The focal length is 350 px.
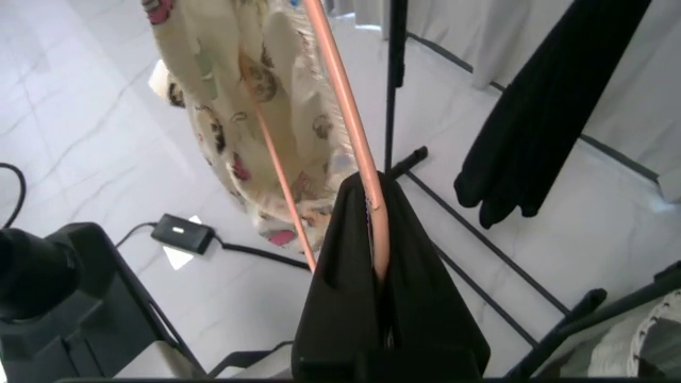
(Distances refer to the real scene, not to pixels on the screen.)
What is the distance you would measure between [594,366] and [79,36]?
277.1 centimetres

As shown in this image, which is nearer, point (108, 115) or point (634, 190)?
point (634, 190)

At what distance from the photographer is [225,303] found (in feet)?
3.690

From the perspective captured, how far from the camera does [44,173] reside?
1.508 metres

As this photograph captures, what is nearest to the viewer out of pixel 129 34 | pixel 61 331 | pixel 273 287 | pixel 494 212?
pixel 61 331

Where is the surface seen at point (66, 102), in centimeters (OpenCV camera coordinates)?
(-139.7, -44.6, 174.5)

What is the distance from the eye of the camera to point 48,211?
1401 mm

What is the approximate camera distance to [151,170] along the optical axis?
1.446 meters

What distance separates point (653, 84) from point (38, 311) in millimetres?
1572

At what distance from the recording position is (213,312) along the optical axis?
1.114m

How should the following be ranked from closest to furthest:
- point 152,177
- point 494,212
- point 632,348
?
point 632,348 < point 494,212 < point 152,177

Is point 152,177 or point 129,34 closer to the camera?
point 152,177

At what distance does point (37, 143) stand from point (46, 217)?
474mm

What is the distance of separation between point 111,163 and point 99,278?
1.314 metres

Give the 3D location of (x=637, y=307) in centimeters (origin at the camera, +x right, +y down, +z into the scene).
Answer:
(57.0, 22.6, 64.6)

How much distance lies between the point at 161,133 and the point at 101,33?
103.7 cm

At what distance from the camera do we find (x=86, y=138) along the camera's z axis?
1590mm

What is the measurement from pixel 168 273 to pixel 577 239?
138.8 cm

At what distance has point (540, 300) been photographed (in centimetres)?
103.0

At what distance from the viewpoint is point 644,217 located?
1132 millimetres

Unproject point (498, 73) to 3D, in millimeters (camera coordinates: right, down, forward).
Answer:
(691, -501, 1480)

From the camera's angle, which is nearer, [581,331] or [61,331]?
[61,331]

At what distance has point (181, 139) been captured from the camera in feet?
4.985
